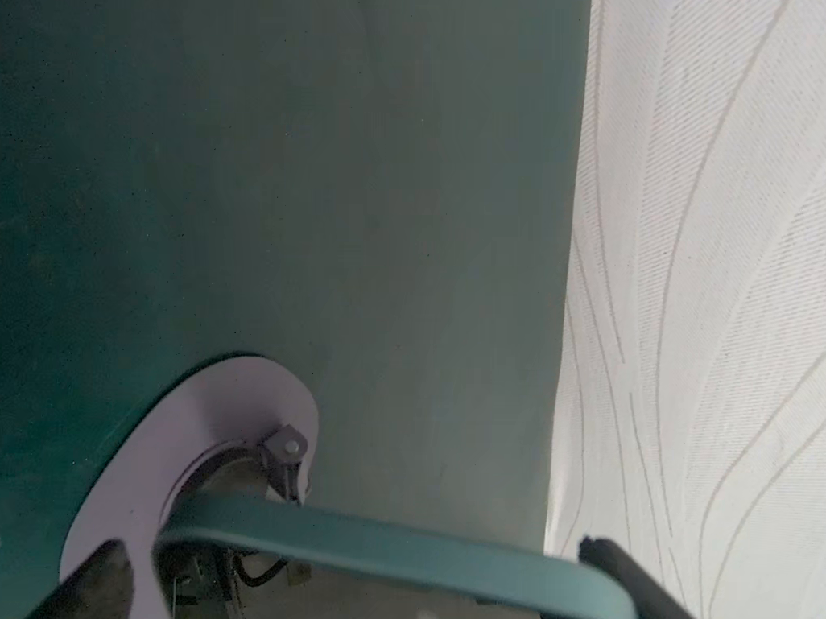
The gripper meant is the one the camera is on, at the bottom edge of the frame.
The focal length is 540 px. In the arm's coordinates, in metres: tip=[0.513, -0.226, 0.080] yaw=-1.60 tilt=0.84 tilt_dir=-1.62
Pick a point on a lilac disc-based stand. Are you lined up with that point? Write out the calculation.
Lilac disc-based stand: pixel (210, 421)
Where the gripper would land if it went straight down: (139, 391)
Gap right in the picture ≈ 0.017 m
Gap up in the picture ≈ -0.020 m
Picture right, in the arm's axes = (cos(yaw), sin(yaw)) = (cos(-1.60), sin(-1.60)) = (-0.029, -1.000)
Picture up, in the arm's axes = (-sin(yaw), cos(yaw)) = (1.000, -0.029)
Move = gap right · picture right + gap up · picture up = 0.017 · (-0.029, -1.000) + (-0.020) · (1.000, -0.029) = (-0.020, -0.016) m
Target = tip + move = (0.513, -0.226) + (-0.020, -0.016) = (0.493, -0.242) m
Distance to move = √((-0.020)² + (-0.016)²) = 0.026 m
Lined up (within 0.02 m)? 0.026 ≥ 0.02, so no
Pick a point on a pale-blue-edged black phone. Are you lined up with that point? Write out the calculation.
Pale-blue-edged black phone: pixel (392, 544)
Where the gripper would land if it went straight down: (139, 391)
Gap right in the picture ≈ -0.006 m (as if seen from straight overhead; perspective puts the point's pixel right of the landing spot)
Gap up in the picture ≈ 0.026 m (as if seen from straight overhead; perspective puts the point's pixel below the landing spot)
Picture right, in the arm's axes = (cos(yaw), sin(yaw)) = (cos(-1.60), sin(-1.60)) = (-0.029, -1.000)
Picture up, in the arm's axes = (-sin(yaw), cos(yaw)) = (1.000, -0.029)
Move = gap right · picture right + gap up · picture up = -0.006 · (-0.029, -1.000) + 0.026 · (1.000, -0.029) = (0.026, 0.005) m
Target = tip + move = (0.513, -0.226) + (0.026, 0.005) = (0.539, -0.221) m
Distance to move = √(0.026² + 0.005²) = 0.026 m
Lined up (within 0.02 m)? 0.026 ≥ 0.02, so no
